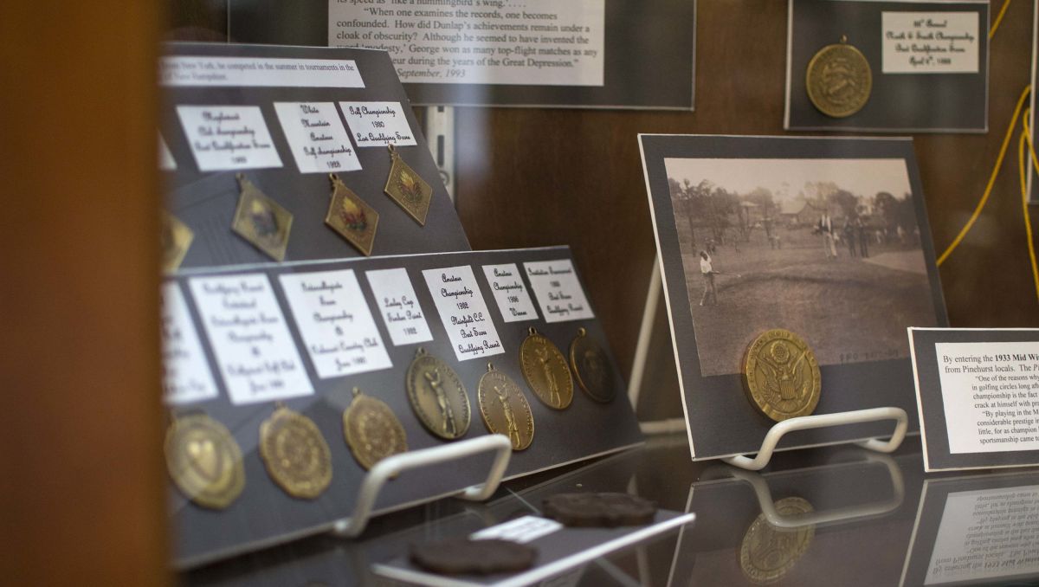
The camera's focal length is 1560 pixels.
[request] Not the pixel distance, the real one: how far is the handwritten label card at x=249, y=338 from point x=40, y=461?
[reply] 11.9 centimeters
[request] When you look at this photo, can you tell me which of the two, point x=554, y=138 or the handwritten label card at x=249, y=338, is positioned farther away from the camera that took it?
[reply] point x=554, y=138
[request] The gold medal at x=203, y=461 and the sepia photograph: which one is nearer to the camera?
[reply] the gold medal
[request] Please report the distance between the lens and point x=40, y=461.
[reply] 54.7 centimeters
[request] What's the distance to point x=815, y=165 from the camera position?
[reply] 97.1 centimeters
